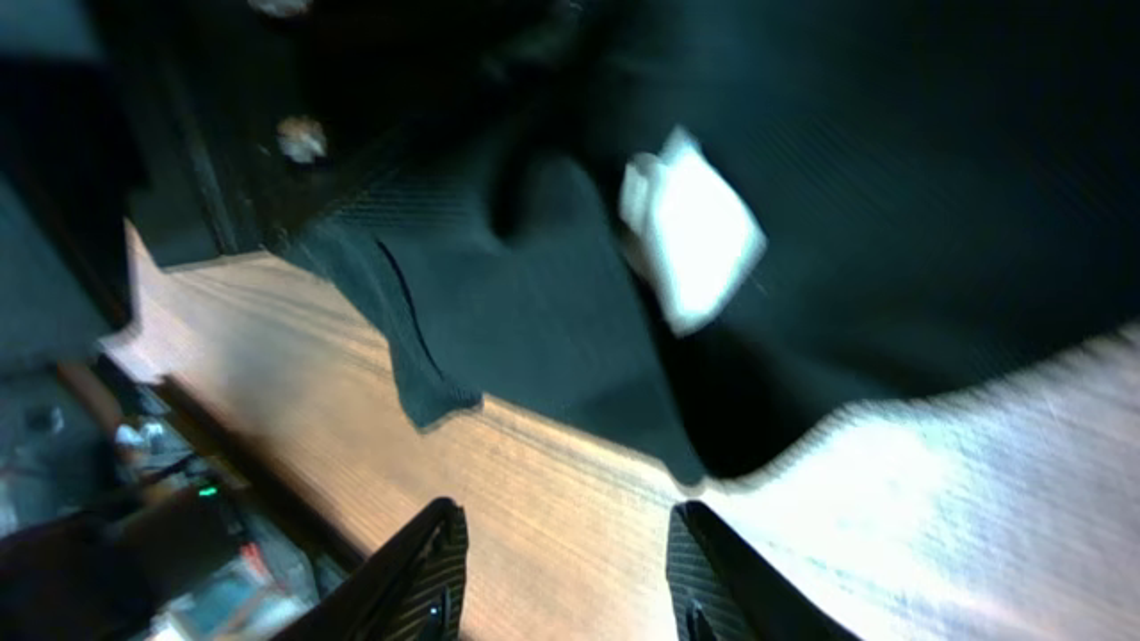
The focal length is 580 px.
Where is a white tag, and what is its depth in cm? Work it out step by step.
Pixel: (702, 241)
Endpoints: (634, 157), (729, 297)
Size in the image = sqrt((729 - 634)**2 + (297 - 157)**2) = 169 px
True size ~ 4.0 cm
Depth = focal length * true size / size in the image = 580 * 4.0 / 169 = 13.7 cm
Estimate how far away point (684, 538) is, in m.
0.086
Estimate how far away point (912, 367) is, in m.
0.118
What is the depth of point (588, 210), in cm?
14.3
